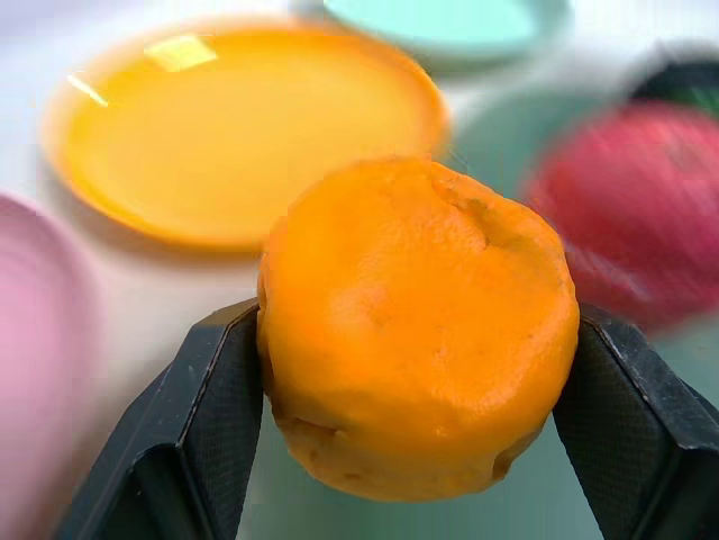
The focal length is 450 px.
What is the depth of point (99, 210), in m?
0.189
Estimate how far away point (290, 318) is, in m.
0.072
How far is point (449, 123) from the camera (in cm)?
26.1
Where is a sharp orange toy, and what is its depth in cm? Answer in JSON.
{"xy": [416, 326], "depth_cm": 7.3}
